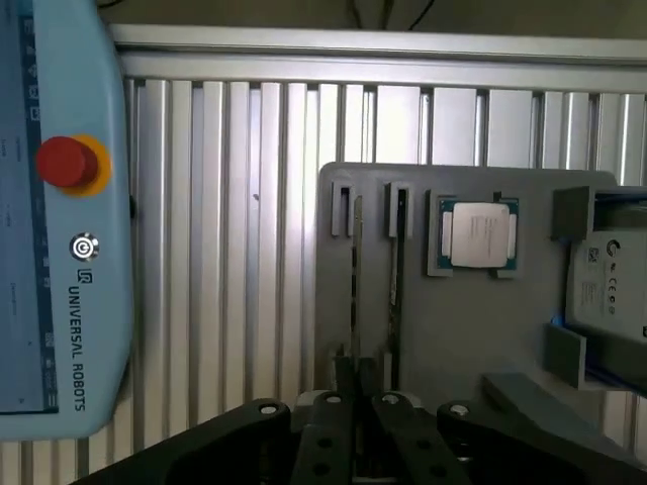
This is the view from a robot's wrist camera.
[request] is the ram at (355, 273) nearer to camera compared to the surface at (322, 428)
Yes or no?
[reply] no
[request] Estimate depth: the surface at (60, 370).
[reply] approx. 25 centimetres
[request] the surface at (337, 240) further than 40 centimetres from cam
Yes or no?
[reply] no
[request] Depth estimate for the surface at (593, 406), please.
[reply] approx. 28 centimetres
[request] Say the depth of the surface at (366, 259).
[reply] approx. 27 centimetres
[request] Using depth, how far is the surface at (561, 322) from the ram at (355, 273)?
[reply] approx. 15 centimetres
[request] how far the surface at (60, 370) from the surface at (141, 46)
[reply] approx. 22 centimetres
